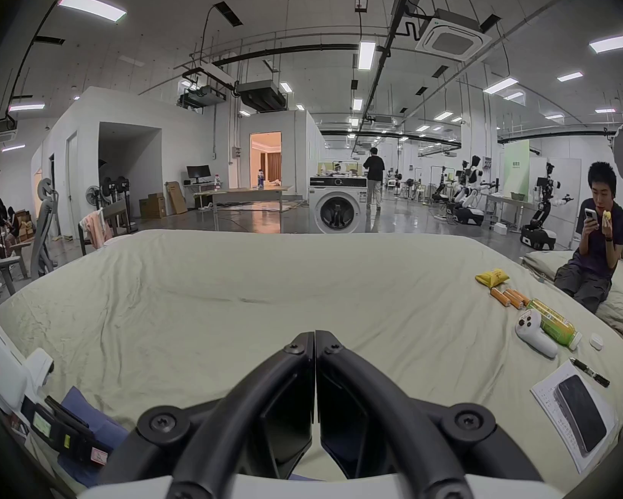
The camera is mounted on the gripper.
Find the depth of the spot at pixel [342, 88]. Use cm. About 726.5 centimetres
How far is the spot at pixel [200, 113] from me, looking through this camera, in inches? About 212.9 inches
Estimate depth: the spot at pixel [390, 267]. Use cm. About 66.3 centimetres
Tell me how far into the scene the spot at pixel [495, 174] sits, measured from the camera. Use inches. About 192.8 inches
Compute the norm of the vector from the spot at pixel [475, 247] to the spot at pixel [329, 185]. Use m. About 1.511 metres
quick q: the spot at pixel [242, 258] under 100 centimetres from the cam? Yes
